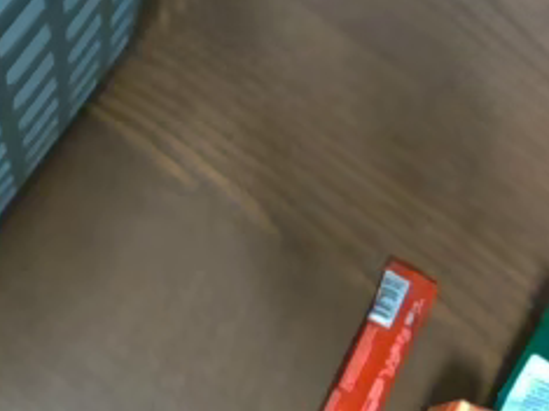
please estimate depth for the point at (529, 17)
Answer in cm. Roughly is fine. 52 cm.
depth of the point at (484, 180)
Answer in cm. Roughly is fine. 48 cm.
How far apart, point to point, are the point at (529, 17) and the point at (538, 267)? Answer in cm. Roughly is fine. 18 cm.
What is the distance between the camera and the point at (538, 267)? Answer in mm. 469 mm.
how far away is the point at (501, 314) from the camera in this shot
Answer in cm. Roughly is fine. 46 cm.
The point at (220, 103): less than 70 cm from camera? Yes.
